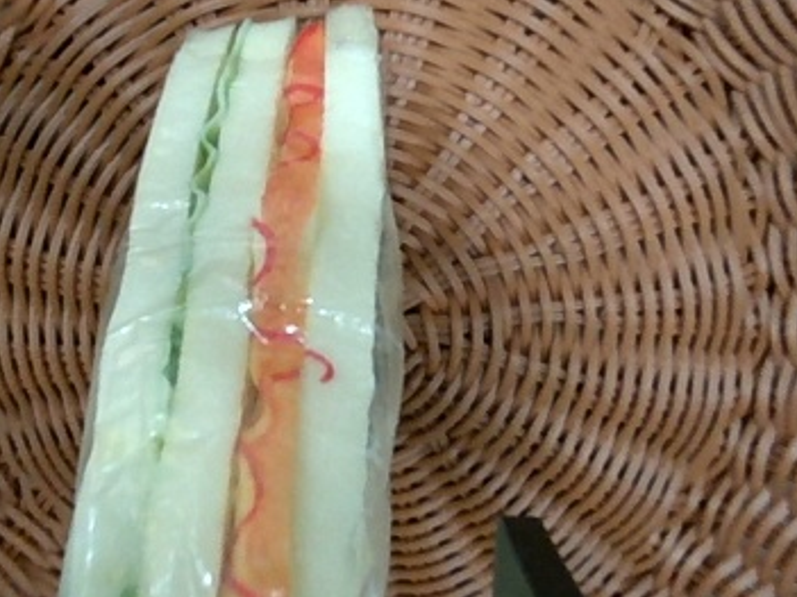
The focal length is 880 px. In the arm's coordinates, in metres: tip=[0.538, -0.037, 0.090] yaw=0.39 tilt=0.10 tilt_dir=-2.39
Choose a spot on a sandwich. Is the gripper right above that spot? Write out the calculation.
Sandwich: pixel (246, 398)
Spot straight below the gripper: (242, 529)
Offset right in the picture ≈ 0.002 m
Offset up in the picture ≈ 0.028 m
Picture right, in the arm's axes = (cos(yaw), sin(yaw)) = (cos(0.39), sin(0.39)) = (0.925, 0.380)
Picture up, in the arm's axes = (-sin(yaw), cos(yaw)) = (-0.380, 0.925)
Move = offset right · picture right + offset up · picture up = 0.002 · (0.925, 0.380) + 0.028 · (-0.380, 0.925) = (-0.009, 0.027) m
Target = tip + move = (0.538, -0.037) + (-0.009, 0.027) = (0.529, -0.010) m
Distance to move = √((-0.009)² + 0.027²) = 0.028 m
Lined up (within 0.02 m)? 0.028 ≥ 0.02, so no
